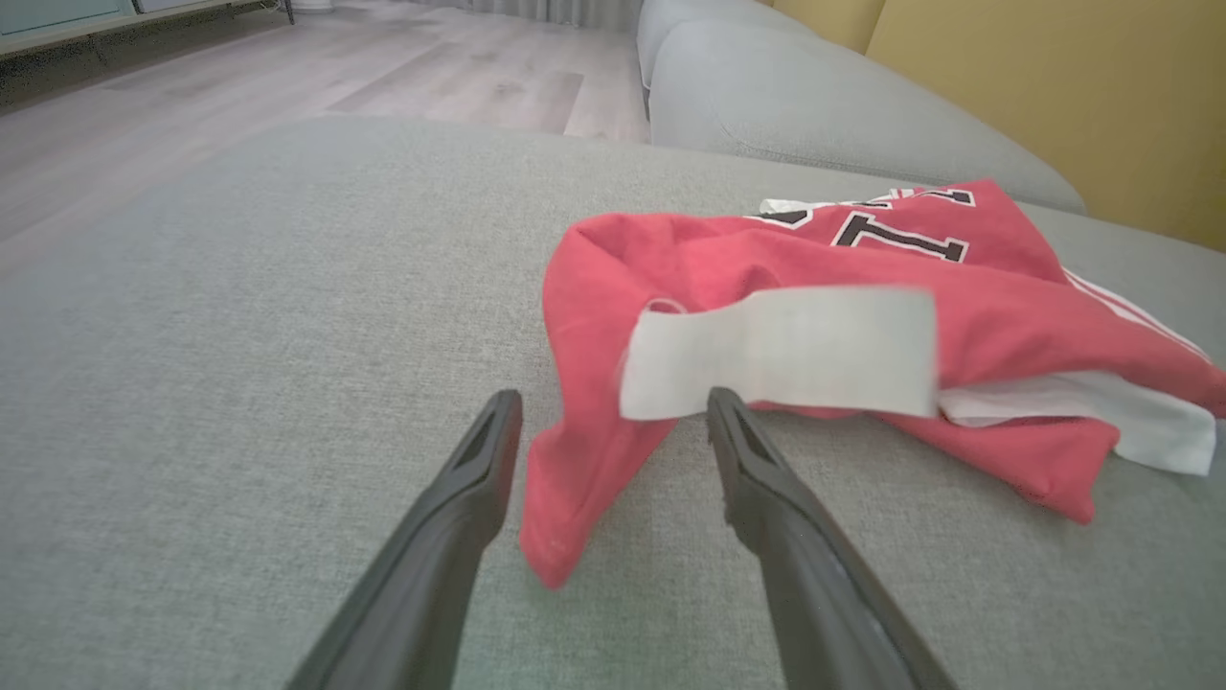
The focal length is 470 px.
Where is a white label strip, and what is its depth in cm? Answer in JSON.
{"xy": [806, 346], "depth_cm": 13.1}
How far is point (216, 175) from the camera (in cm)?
28.4
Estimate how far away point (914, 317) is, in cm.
13.7
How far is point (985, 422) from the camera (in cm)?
16.7
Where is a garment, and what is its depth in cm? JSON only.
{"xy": [946, 241], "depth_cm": 22.3}
